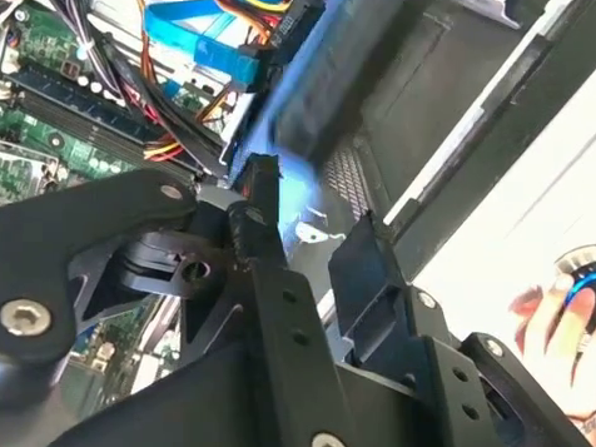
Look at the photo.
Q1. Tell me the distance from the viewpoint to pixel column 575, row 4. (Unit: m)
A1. 0.176 meters

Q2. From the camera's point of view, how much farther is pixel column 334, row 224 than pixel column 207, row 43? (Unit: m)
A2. 0.086 meters

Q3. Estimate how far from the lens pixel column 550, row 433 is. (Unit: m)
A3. 0.095 meters

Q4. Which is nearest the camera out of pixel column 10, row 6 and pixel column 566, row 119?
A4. pixel column 10, row 6

